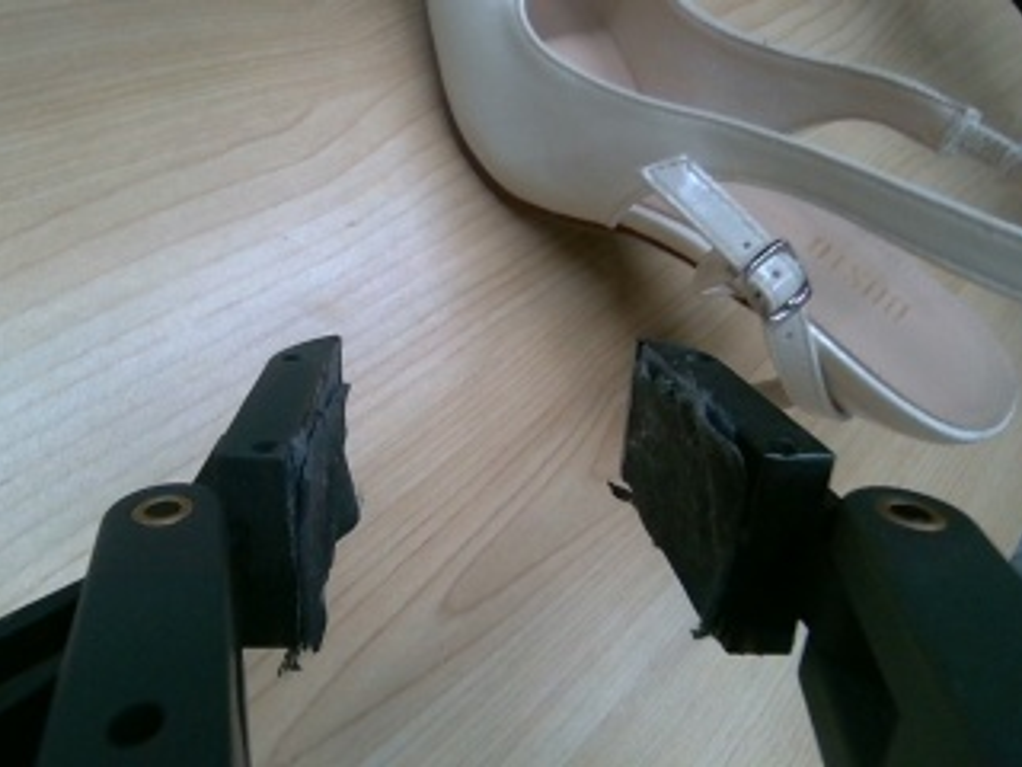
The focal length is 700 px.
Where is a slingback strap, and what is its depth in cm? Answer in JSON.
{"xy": [755, 270], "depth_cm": 14.2}
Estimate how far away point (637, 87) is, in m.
0.23
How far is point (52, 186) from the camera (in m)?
0.16
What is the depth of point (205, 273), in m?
0.17
